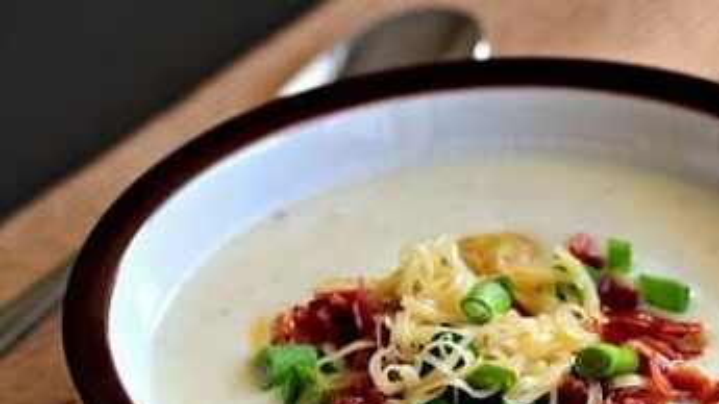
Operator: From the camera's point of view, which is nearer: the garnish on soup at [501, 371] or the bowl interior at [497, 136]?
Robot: I'd say the garnish on soup.
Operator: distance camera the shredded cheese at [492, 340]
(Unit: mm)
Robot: It's about 485 millimetres away.
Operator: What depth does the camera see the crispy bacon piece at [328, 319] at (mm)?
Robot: Depth: 504 millimetres.
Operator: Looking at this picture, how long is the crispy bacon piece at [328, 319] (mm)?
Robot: I'd say 18 millimetres.
